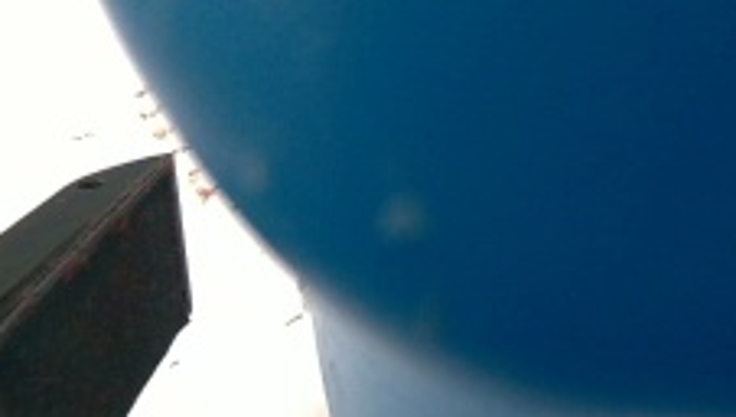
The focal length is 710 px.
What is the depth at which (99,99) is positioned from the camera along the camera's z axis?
249 millimetres

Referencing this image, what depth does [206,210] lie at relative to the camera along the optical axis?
0.696 feet

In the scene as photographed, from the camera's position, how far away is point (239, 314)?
0.189 m

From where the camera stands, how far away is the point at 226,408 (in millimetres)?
173

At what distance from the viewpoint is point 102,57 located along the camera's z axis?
0.264 m

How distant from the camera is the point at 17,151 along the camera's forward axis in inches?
9.30

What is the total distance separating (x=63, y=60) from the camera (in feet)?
0.868

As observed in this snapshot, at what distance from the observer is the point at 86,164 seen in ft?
0.751
